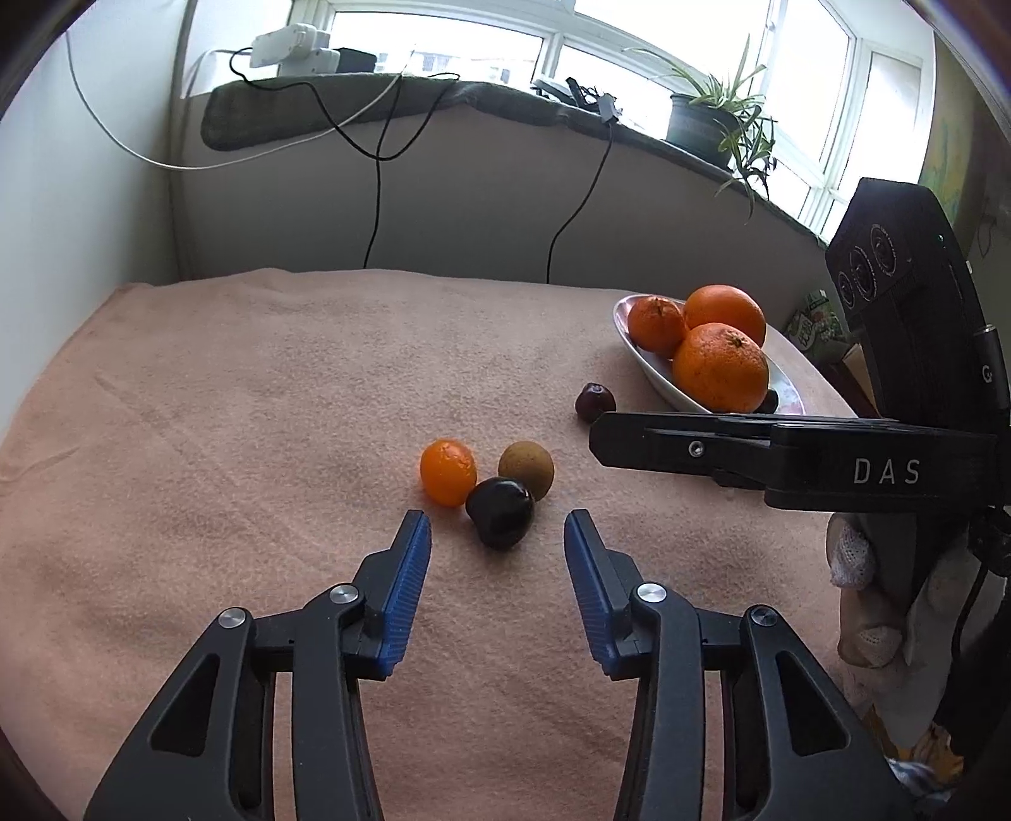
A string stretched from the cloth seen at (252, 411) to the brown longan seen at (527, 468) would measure 143mm.
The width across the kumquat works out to 26mm.
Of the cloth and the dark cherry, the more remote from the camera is the cloth.
